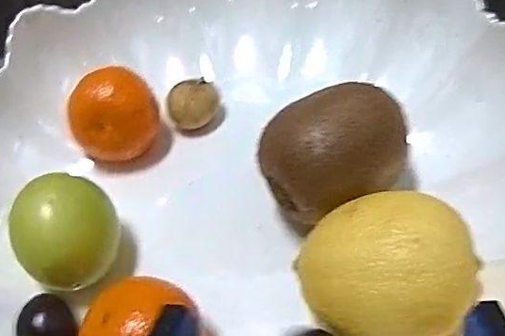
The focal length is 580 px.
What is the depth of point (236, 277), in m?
0.235
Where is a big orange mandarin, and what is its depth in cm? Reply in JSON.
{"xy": [119, 323], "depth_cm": 17.9}
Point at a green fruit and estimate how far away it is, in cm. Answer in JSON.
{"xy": [61, 226], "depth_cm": 20.3}
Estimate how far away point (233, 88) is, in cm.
30.3
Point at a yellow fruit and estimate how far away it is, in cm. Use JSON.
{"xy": [391, 268], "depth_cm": 17.6}
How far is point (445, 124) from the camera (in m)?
0.262
